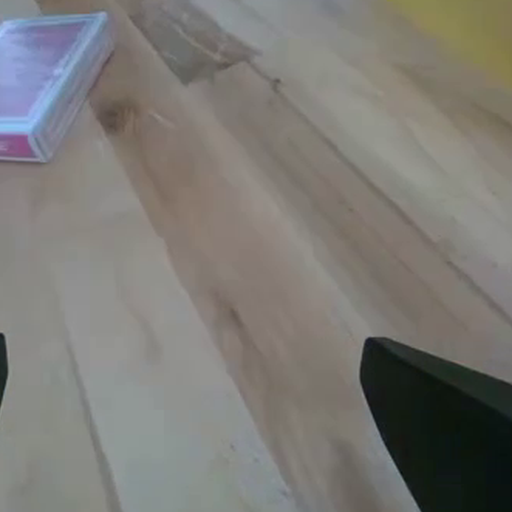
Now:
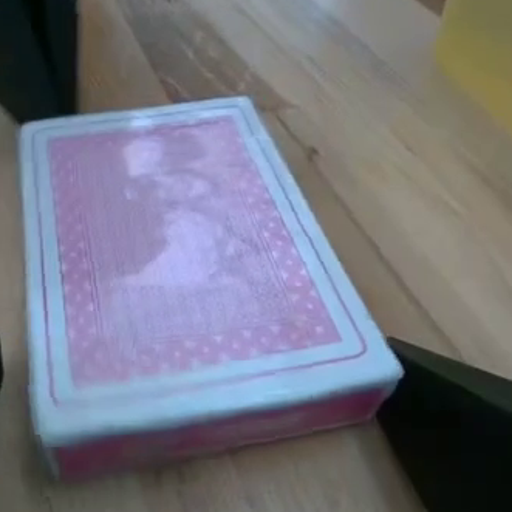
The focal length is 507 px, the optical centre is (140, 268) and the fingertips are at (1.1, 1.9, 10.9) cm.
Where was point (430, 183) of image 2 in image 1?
[362, 85]
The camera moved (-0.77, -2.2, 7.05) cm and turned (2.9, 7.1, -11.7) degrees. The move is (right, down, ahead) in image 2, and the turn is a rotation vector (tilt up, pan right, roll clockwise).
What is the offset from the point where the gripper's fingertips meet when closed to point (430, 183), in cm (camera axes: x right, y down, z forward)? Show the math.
Match in image 1: (362, 85)
Lens distortion: small
Corrected for the turn = (362, 85) rotated by (-2.9, -7.1, 11.7) degrees = (316, 161)
Shift in x = 316 - 430 = -114 px
Pixels from centre = 316 - 140 = 176 px
Depth = (focal length * move right - pixels from centre * move ahead) / shift = (507 * (-0.77) - 176 * 7.05) / (-114) = (-390.39 - 1240.8) / (-114) = -1631.19 / (-114) = 14.3 cm
Right of the camera = (x - centre x) * depth / focal length = (430 - 140) * 14.3 / 507 = 8.2 cm
Down from the camera = (y - centre y) * depth / focal length = (183 - 268) * 14.3 / 507 = -2.4 cm
Offset = (right, down, depth) - fingertips = (8.2, -2.4, 14.3) - (1.1, 1.9, 10.9) = (7.1, -4.3, 3.4) cm
Between the fingers? no
